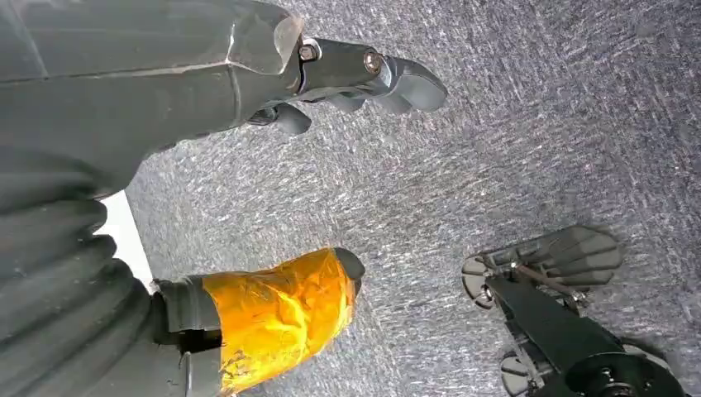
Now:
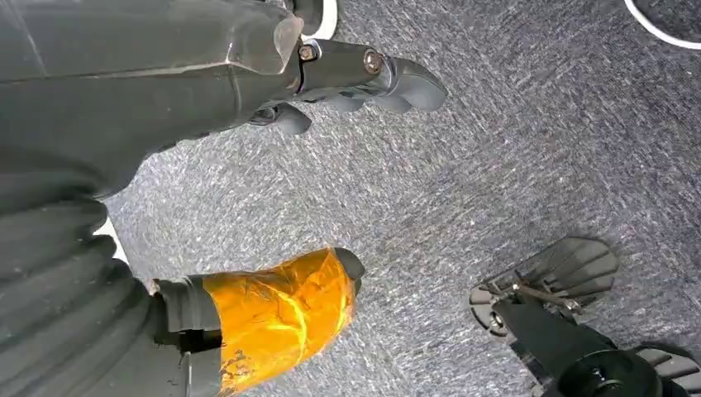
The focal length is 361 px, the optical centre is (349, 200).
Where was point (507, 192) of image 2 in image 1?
[527, 169]
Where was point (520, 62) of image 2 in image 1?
[578, 30]
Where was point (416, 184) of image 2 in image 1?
[433, 142]
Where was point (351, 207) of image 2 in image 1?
[359, 154]
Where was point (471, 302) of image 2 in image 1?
[463, 271]
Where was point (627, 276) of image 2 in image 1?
[626, 274]
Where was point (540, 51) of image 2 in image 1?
[604, 21]
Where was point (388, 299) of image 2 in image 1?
[379, 253]
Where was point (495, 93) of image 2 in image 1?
[541, 59]
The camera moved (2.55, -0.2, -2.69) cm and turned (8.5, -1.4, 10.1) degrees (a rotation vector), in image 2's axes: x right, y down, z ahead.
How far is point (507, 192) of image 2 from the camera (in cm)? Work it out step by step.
In image 1: (527, 169)
Lens distortion: small
With the camera's turn undone = (527, 169) rotated by (-8.5, 1.4, -10.1) degrees = (533, 191)
Disparity in x = 533 - 507 = 26 px
Pixels from centre = 533 - 349 = 184 px
Depth = (focal length * move right - pixels from centre * move ahead) / disparity = (361 * 2.55 - 184 * (-2.69)) / 26 = (920.55 - (-494.96)) / 26 = 1415.51 / 26 = 54.4 cm
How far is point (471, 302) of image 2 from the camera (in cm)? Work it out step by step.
In image 1: (463, 271)
Lens distortion: small
With the camera's turn undone = (463, 271) rotated by (-8.5, 1.4, -10.1) degrees = (493, 306)
Disparity in x = 493 - 471 = 22 px
Pixels from centre = 493 - 349 = 144 px
Depth = (focal length * move right - pixels from centre * move ahead) / disparity = (361 * 2.55 - 144 * (-2.69)) / 22 = (920.55 - (-387.36)) / 22 = 1307.91 / 22 = 59.5 cm
